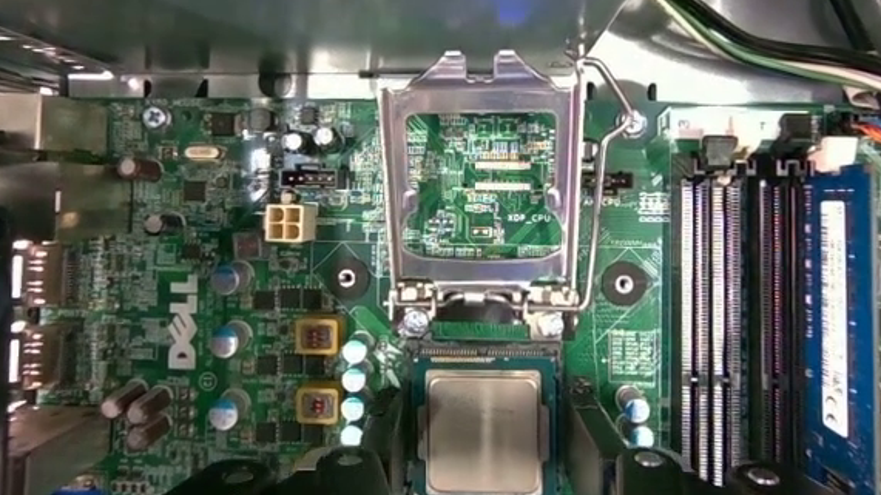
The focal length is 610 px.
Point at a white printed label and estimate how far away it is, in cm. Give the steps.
Pixel: (832, 210)
Edge pixels: (833, 201), (835, 432)
Apparent span = sqrt((835 - 833)^2 + (432 - 201)^2) = 231 px
Real span ≈ 5.3 cm
Distance from the camera = focal length * real span / apparent span = 610 * 5.3 / 231 = 14.0 cm
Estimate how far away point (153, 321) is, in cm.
17.0
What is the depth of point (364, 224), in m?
0.17
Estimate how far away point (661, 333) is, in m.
0.16
